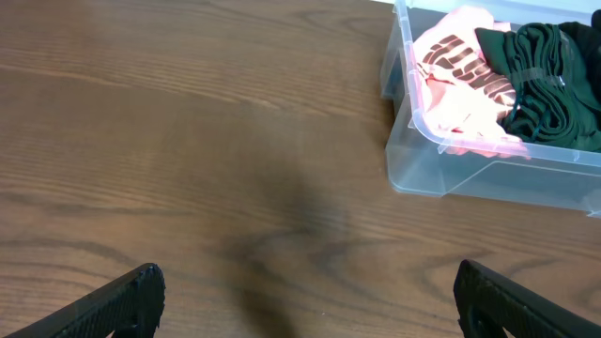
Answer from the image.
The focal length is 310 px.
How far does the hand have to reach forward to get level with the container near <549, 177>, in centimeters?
23.0 cm
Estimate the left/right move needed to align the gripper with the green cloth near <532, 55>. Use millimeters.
right by 249 mm
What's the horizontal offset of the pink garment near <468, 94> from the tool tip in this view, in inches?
right by 6.7 in
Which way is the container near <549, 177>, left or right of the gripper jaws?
right
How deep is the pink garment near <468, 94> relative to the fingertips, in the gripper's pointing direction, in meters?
0.243 m
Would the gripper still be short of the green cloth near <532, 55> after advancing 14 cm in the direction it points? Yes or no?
yes
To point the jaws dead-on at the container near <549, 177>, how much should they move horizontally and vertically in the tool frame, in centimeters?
right by 27.7 cm, down by 8.5 cm
